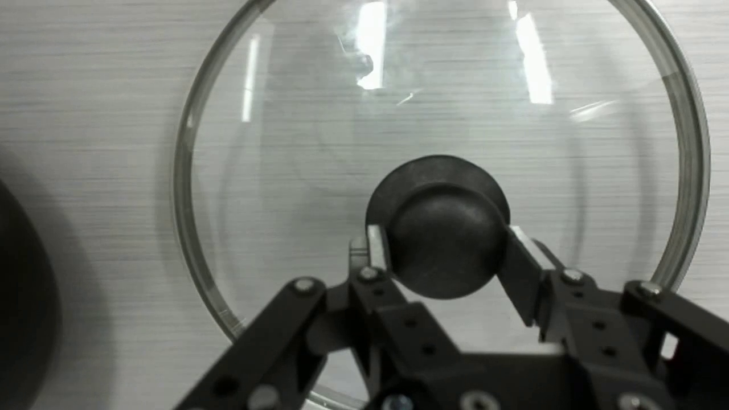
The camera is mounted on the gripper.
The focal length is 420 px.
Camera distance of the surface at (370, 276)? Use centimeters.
~12.4 cm
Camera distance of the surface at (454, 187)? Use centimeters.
~16.4 cm
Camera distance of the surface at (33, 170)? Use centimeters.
~24.9 cm
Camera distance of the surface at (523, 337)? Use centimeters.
~27.8 cm
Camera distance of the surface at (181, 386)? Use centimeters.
~29.2 cm
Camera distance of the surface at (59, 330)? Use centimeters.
~27.9 cm
